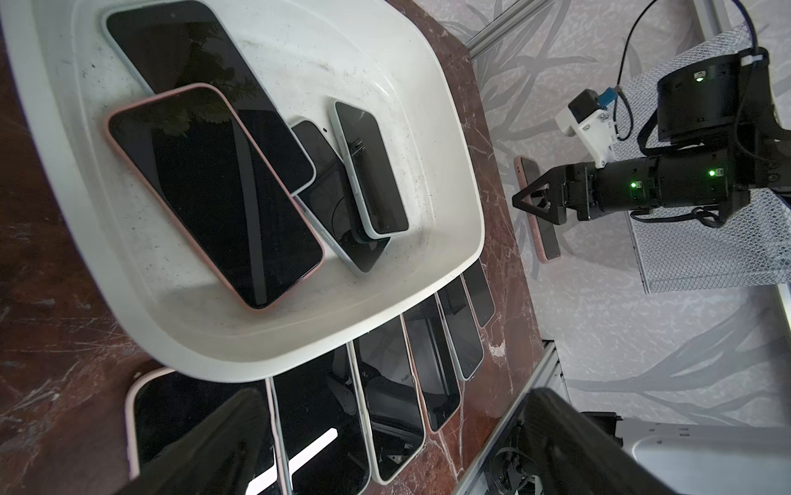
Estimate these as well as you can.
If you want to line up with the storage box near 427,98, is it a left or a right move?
right
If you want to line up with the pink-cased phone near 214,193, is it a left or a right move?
left
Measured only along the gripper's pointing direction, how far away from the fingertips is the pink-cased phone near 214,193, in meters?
0.126 m
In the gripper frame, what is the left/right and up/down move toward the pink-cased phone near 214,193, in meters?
left: 0.125 m, up: 0.032 m
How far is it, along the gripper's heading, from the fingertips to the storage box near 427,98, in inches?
13.9 in
